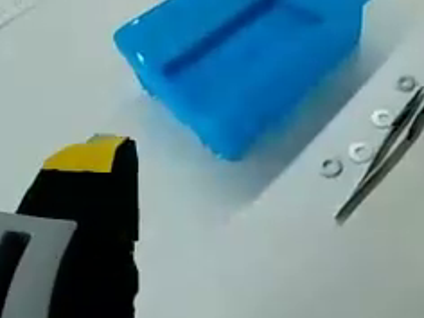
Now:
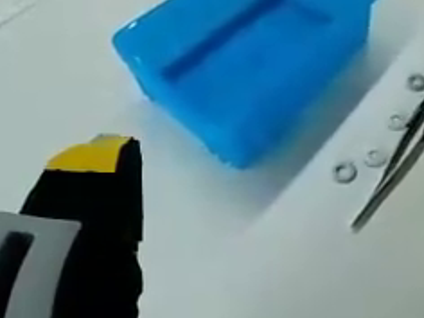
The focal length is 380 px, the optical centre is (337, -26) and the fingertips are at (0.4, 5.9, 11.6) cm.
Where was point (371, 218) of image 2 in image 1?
[355, 211]
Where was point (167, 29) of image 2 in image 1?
[166, 28]
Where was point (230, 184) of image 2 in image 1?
[223, 177]
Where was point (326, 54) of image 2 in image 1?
[318, 54]
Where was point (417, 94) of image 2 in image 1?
[406, 94]
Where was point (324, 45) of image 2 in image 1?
[316, 45]
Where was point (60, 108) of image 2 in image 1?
[62, 103]
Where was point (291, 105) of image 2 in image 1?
[283, 101]
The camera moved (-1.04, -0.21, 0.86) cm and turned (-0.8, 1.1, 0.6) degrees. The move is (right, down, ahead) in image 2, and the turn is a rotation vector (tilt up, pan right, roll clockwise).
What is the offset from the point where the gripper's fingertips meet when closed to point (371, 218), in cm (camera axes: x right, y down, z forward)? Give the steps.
In image 1: (355, 211)
Lens distortion: too large to triangulate
Depth by eye ≈ 18.2 cm
Right of the camera ≈ 1.9 cm
Down from the camera ≈ 13.8 cm
From the fingertips = (right, down, depth) - fingertips = (1.9, 13.8, 18.2) - (0.4, 5.9, 11.6) = (1.5, 7.9, 6.6) cm
Between the fingers? no
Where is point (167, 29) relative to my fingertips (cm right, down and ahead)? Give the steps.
In image 1: (166, 28)
Lens distortion: too large to triangulate
Depth by eye ≈ 26.4 cm
Right of the camera ≈ -12.8 cm
Down from the camera ≈ 4.2 cm
From the fingertips = (right, down, depth) - fingertips = (-12.8, 4.2, 26.4) - (0.4, 5.9, 11.6) = (-13.2, -1.7, 14.8) cm
Between the fingers? no
